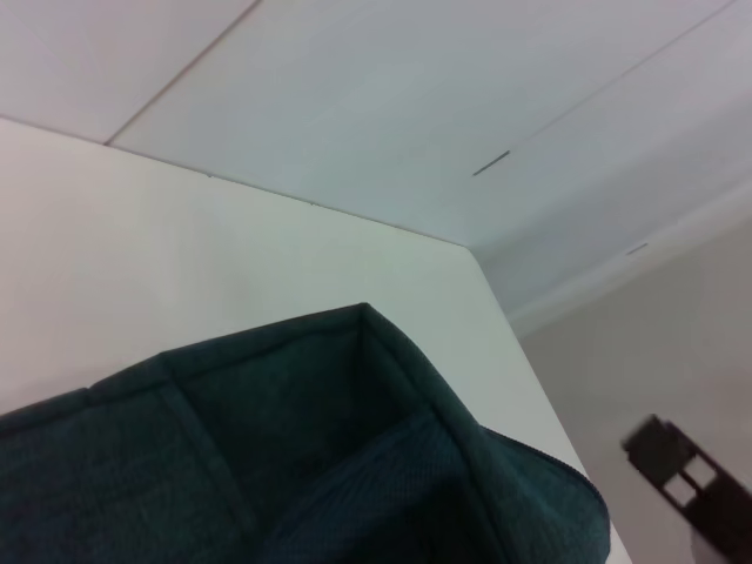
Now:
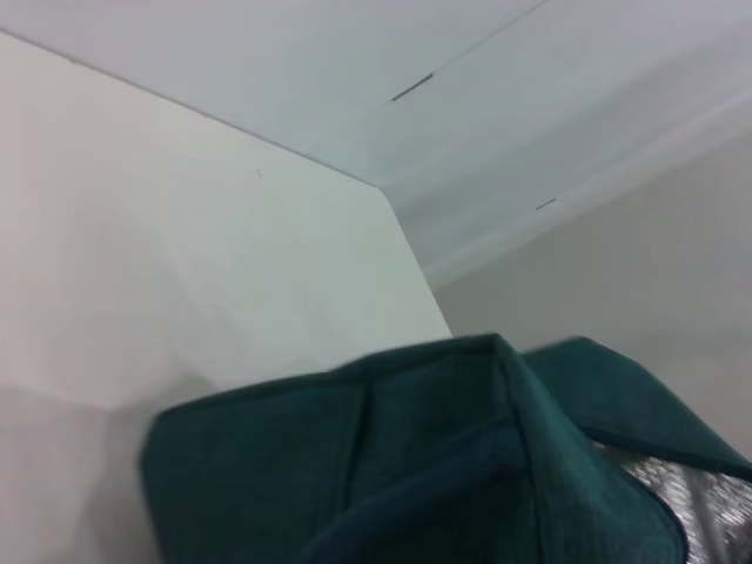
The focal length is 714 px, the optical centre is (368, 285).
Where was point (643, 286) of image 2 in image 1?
[744, 325]
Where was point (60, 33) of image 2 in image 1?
[201, 157]
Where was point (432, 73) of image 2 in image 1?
[509, 150]
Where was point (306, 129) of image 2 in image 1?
[396, 205]
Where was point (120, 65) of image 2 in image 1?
[245, 174]
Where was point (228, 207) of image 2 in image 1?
[331, 280]
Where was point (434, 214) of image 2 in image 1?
[521, 265]
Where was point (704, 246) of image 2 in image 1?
out of view
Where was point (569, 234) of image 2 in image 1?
[663, 275]
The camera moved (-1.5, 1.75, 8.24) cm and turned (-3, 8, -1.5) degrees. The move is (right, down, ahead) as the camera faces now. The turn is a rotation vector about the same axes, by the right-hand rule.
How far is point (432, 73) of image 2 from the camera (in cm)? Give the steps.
Same point in image 1: (509, 150)
Lens distortion: small
Without the rotation = (509, 150) rotated by (3, -8, 1.5) degrees = (412, 116)
Disparity in y = 116 - 73 = 43 px
Pixels from centre = 116 - 285 = -169 px
Depth = (focal length * move down - pixels from centre * move ahead) / disparity = (714 * 1.75 - (-169) * 8.24) / 43 = (1249.5 - (-1392.56)) / 43 = 2642.06 / 43 = 61.4 cm
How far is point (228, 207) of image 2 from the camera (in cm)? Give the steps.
Same point in image 1: (331, 280)
Lens distortion: small
Without the rotation = (331, 280) rotated by (3, -8, 1.5) degrees = (230, 240)
Disparity in y = 240 - 207 = 33 px
Pixels from centre = 240 - 285 = -45 px
Depth = (focal length * move down - pixels from centre * move ahead) / disparity = (714 * 1.75 - (-45) * 8.24) / 33 = (1249.5 - (-370.8)) / 33 = 1620.3 / 33 = 49.1 cm
